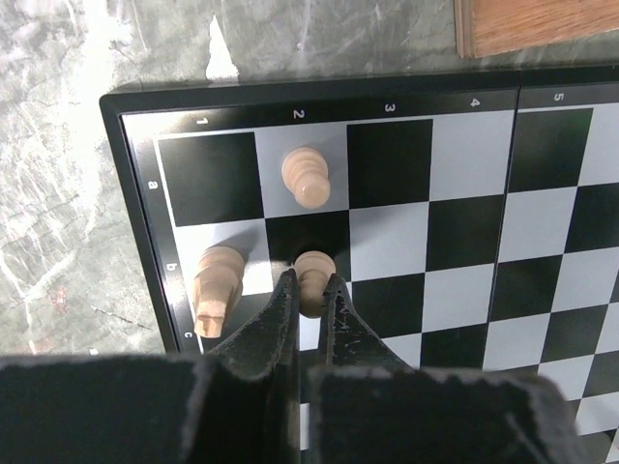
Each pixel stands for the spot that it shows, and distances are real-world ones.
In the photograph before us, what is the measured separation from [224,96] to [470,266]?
118 millimetres

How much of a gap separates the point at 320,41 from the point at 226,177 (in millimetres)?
58

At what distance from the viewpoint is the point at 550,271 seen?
0.180 meters

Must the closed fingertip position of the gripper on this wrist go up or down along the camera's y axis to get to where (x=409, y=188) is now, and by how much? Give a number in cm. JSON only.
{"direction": "up", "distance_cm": 3.5}

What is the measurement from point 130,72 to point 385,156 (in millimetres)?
92

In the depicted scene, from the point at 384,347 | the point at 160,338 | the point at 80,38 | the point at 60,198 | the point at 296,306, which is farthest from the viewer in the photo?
the point at 160,338

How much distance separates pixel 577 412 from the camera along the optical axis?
0.734 feet

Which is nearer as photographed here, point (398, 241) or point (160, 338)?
point (398, 241)

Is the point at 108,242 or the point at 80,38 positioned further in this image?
the point at 108,242

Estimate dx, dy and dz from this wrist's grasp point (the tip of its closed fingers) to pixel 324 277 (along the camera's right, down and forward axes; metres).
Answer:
(0.001, -0.004, -0.015)

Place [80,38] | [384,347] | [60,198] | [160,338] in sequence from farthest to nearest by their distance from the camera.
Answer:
[160,338] → [60,198] → [80,38] → [384,347]

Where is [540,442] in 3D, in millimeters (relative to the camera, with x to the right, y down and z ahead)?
(17, 15, 29)

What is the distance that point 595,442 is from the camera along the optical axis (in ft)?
0.779

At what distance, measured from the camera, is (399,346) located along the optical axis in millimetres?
187

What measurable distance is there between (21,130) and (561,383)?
26.7 cm

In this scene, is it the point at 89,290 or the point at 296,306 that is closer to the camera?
the point at 296,306

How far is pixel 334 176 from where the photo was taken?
0.151 metres

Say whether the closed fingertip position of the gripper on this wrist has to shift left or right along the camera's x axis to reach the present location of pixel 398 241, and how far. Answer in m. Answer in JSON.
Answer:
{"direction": "right", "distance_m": 0.032}

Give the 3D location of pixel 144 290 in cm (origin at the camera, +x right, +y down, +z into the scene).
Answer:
(-6.9, 2.5, 18.0)

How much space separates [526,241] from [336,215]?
0.277ft

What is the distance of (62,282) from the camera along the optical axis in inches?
6.85

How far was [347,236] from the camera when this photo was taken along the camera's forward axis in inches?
6.36

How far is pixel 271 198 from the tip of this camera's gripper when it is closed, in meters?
0.035

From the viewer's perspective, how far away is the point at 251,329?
0.308 feet

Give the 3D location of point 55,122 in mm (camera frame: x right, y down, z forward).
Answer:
(-87, -38, 149)

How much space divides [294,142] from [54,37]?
8.3cm

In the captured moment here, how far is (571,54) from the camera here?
155 millimetres
